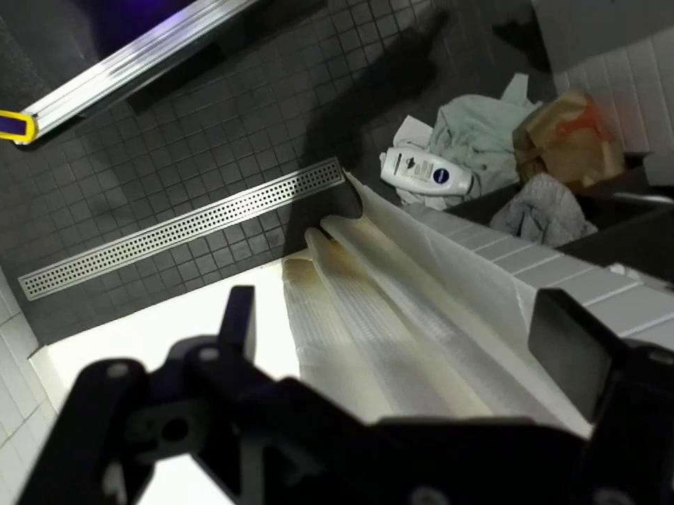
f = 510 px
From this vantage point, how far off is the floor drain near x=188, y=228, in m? 1.601 m
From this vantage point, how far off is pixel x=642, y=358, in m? 0.122 m
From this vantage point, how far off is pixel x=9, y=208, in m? 1.506 m
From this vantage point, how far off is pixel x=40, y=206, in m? 1.521 m
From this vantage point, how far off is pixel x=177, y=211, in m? 1.585 m
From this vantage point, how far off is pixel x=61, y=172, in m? 1.509 m
